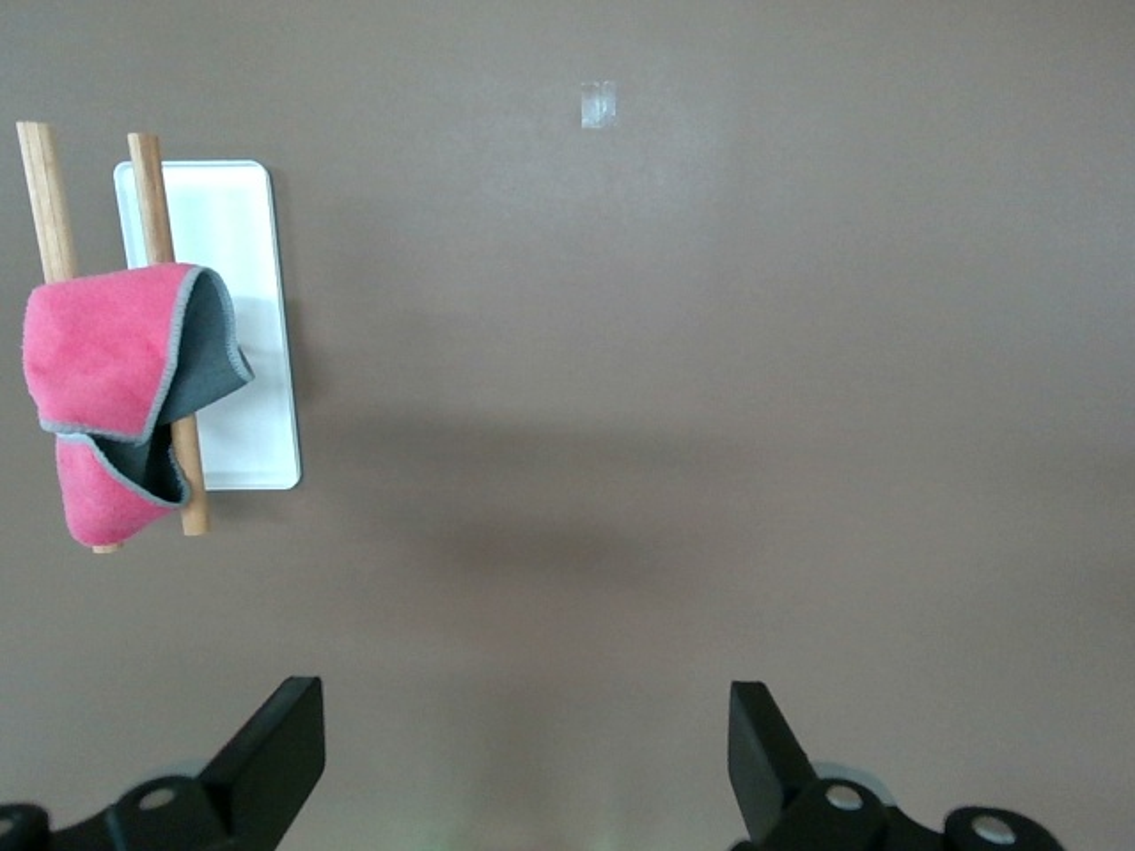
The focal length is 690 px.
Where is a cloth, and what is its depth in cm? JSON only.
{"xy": [132, 350], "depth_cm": 38.1}
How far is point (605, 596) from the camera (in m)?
0.563
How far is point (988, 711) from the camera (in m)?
0.592
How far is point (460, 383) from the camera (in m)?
0.523
